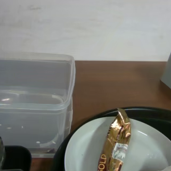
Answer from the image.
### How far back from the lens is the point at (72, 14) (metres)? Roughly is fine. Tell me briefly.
Roughly 0.55 meters from the viewpoint.

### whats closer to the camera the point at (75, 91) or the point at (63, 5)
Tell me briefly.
I'd say the point at (75, 91).

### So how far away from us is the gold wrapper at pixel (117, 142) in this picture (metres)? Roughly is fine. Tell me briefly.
The depth is 0.28 meters.

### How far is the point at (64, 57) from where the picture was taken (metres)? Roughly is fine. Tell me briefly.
The point at (64, 57) sits about 0.38 meters away.

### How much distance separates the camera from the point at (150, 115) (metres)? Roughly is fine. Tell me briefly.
That's 0.37 meters.

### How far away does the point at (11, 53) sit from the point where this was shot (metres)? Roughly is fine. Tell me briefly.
About 0.58 meters from the camera.

